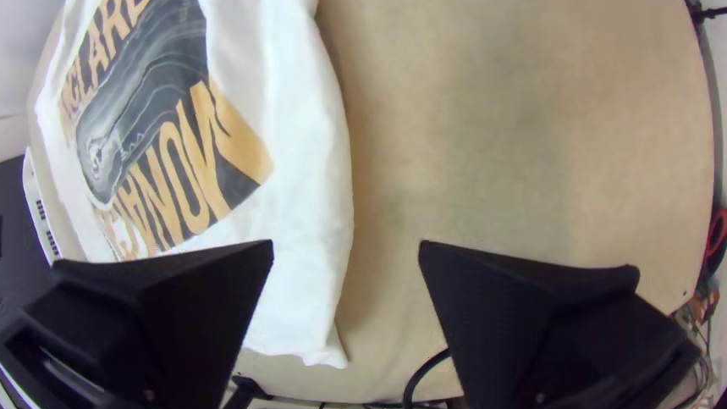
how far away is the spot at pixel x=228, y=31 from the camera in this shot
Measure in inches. 7.0in.
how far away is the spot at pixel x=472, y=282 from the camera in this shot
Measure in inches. 3.1in.
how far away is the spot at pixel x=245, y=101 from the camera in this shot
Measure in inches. 7.7in.
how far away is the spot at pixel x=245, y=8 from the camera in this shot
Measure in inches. 6.6in.
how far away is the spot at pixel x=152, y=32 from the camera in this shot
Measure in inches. 7.4in.
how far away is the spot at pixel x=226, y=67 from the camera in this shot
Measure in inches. 7.4in.
